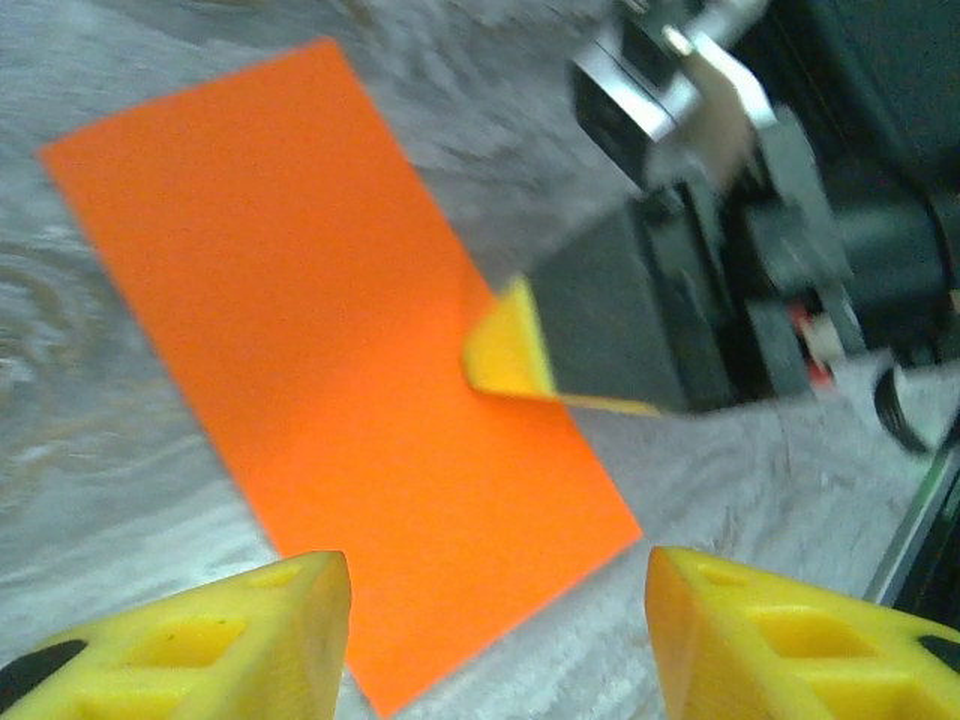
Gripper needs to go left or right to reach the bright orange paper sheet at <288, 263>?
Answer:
Left.
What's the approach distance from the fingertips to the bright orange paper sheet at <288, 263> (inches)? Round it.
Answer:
5 inches.
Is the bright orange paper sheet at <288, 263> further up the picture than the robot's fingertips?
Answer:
Yes.
